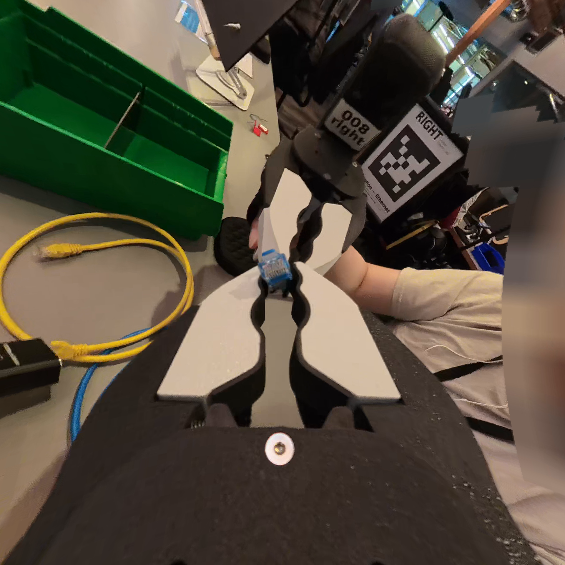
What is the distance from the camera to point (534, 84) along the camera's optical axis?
4.525 m

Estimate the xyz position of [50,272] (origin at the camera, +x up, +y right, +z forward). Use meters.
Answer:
(0.011, -0.249, 0.254)

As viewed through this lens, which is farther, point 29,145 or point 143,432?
point 29,145

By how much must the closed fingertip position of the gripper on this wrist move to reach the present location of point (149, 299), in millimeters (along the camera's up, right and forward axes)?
(-30, -166, 155)

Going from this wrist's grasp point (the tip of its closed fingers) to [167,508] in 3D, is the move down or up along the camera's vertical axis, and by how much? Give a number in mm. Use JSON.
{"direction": "down", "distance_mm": 48}

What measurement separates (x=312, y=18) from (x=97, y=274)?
210.6 centimetres

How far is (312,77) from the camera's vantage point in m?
1.780

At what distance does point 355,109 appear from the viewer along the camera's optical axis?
17.4 centimetres

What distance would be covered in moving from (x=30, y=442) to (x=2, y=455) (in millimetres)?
15

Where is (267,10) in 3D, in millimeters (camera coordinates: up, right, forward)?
(602, -34, 525)

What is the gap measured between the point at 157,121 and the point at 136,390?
48.1 centimetres

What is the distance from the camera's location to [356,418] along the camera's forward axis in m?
0.062

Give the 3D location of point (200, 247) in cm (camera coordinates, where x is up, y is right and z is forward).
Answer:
(5.7, -13.1, 38.0)

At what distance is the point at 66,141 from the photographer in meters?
0.233

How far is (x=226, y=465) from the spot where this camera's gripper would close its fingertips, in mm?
107

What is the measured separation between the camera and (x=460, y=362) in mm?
384

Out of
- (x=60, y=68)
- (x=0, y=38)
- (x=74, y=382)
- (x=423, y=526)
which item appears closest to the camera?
(x=423, y=526)

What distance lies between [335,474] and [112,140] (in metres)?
0.391

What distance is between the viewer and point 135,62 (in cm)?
33.9

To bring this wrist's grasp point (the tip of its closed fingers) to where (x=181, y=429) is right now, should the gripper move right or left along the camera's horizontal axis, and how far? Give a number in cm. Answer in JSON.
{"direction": "left", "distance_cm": 2.2}

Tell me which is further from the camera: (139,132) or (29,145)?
(139,132)

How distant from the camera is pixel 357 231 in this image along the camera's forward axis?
7.43 inches

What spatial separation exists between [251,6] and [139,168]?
23.83 inches

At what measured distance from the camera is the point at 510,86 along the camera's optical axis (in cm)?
474.6

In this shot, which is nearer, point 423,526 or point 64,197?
point 423,526

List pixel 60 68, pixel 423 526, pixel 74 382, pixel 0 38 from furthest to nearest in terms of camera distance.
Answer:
pixel 60 68 → pixel 0 38 → pixel 74 382 → pixel 423 526

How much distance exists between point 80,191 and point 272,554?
1.263ft
